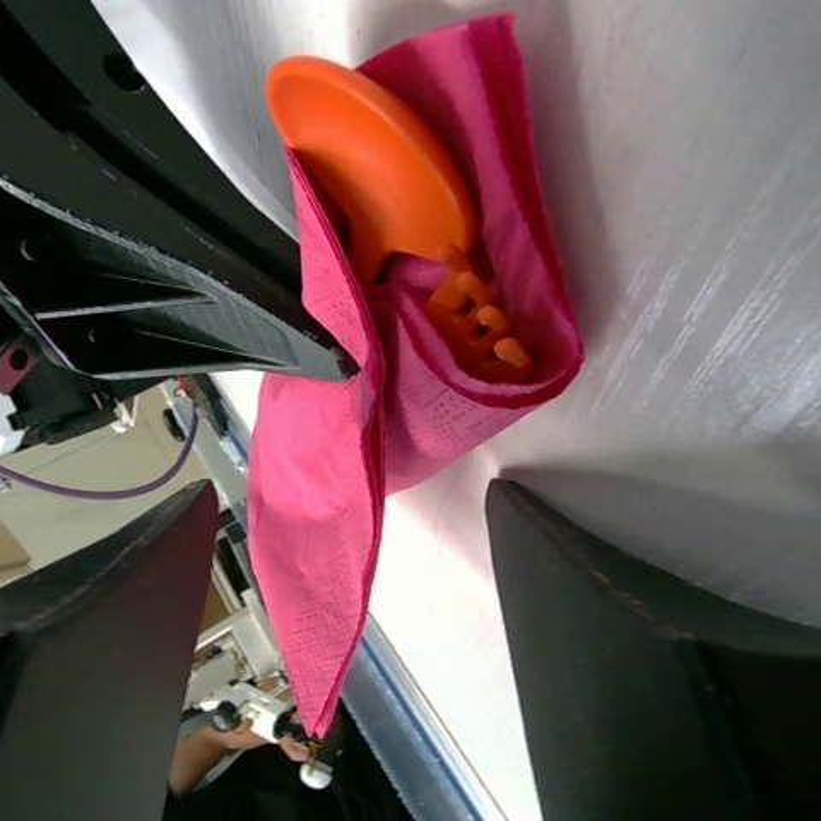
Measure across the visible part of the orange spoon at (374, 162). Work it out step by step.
Real size ≈ 3.5 cm
Opposite edges: (318, 58), (425, 257)
Apparent size = √((425 − 318)² + (257 − 58)²) = 226 px
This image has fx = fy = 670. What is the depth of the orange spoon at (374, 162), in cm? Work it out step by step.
Distance = focal length × real size / apparent size = 670 × 3.5 / 226 = 10.4 cm
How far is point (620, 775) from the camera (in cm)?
7.7
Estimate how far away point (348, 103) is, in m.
0.100
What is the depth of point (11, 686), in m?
0.062
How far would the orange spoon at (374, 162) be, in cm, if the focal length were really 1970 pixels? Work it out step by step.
Distance = focal length × real size / apparent size = 1970 × 3.5 / 226 = 30.5 cm
